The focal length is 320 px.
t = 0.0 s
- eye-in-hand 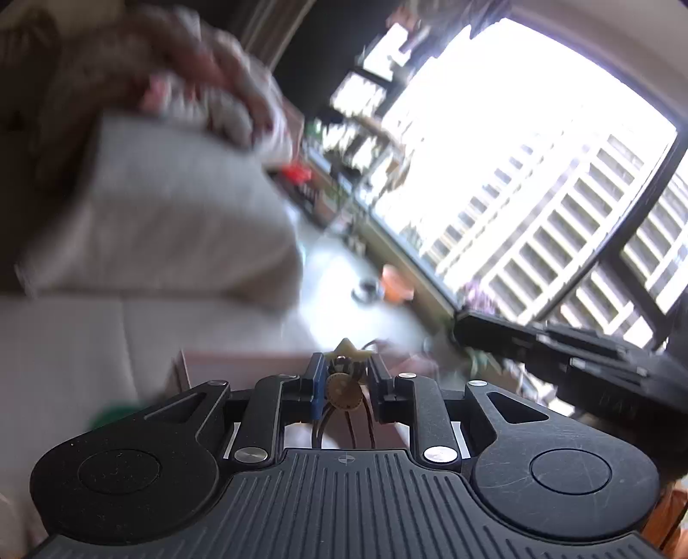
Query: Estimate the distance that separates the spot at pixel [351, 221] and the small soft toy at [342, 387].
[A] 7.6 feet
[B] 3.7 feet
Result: [A]
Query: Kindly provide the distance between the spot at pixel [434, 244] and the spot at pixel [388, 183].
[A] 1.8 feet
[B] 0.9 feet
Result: [A]
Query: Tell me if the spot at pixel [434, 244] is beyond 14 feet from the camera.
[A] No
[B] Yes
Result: [A]
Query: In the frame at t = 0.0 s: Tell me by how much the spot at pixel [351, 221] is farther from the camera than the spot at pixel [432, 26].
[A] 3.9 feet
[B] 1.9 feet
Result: [A]
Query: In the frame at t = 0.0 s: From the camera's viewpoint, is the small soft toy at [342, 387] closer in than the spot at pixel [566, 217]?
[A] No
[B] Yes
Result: [B]
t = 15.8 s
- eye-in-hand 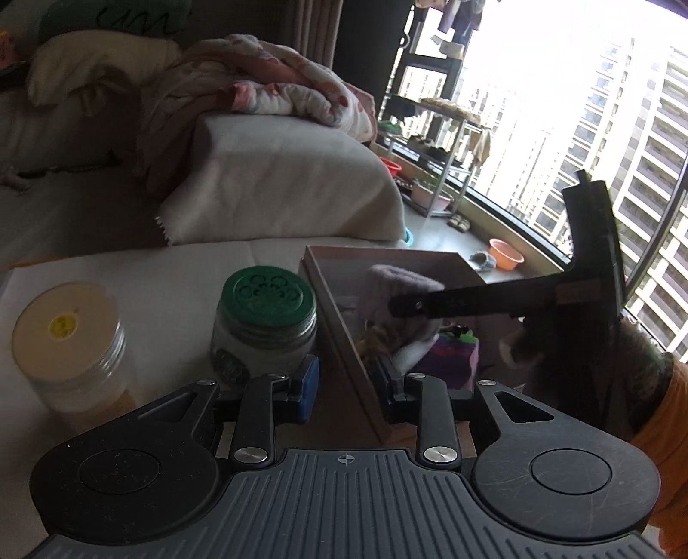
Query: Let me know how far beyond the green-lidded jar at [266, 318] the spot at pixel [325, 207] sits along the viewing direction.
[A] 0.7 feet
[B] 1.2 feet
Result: [A]
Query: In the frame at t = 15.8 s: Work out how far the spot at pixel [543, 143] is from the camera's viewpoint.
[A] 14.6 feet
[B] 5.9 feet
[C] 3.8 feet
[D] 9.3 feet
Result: [B]
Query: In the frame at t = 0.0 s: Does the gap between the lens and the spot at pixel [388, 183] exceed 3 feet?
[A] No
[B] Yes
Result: [B]
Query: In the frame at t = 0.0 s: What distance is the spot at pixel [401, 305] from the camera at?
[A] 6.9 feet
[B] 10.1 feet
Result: [A]
